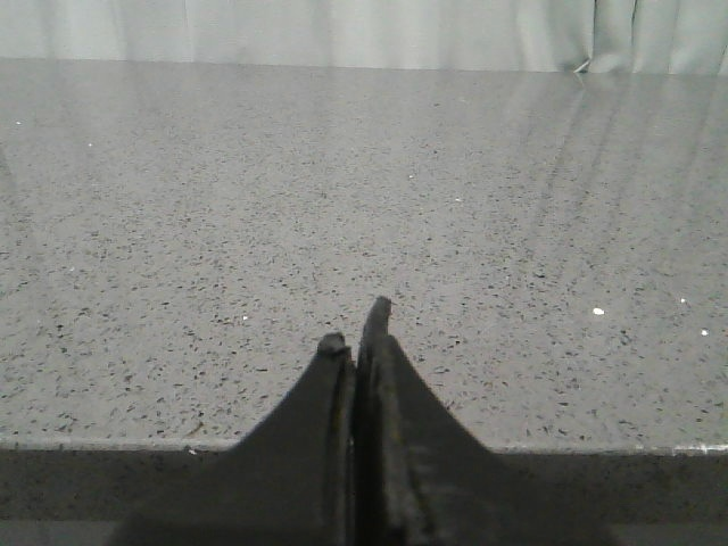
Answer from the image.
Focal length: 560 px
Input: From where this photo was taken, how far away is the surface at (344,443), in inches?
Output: 3
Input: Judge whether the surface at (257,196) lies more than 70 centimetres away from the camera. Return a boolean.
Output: False
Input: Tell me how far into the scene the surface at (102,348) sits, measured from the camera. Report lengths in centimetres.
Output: 23
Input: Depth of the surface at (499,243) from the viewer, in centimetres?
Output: 31
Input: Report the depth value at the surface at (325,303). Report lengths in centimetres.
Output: 26
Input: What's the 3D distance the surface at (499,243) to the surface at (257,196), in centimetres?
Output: 16
